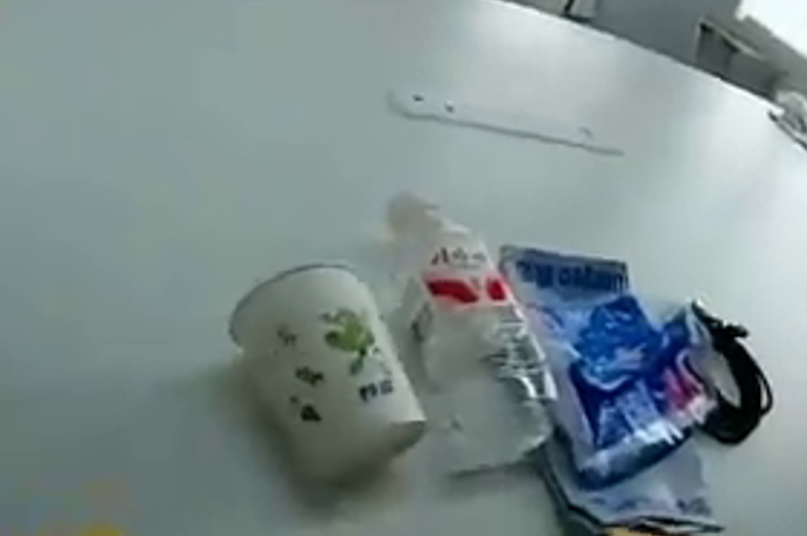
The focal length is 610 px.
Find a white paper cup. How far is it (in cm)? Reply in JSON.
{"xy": [330, 364], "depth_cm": 25.3}
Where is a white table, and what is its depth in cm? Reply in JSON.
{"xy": [151, 171], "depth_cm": 39.3}
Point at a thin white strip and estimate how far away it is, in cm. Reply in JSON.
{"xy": [502, 122], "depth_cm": 62.4}
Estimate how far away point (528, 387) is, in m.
0.28
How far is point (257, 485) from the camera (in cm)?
25.3
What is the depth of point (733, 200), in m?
0.71
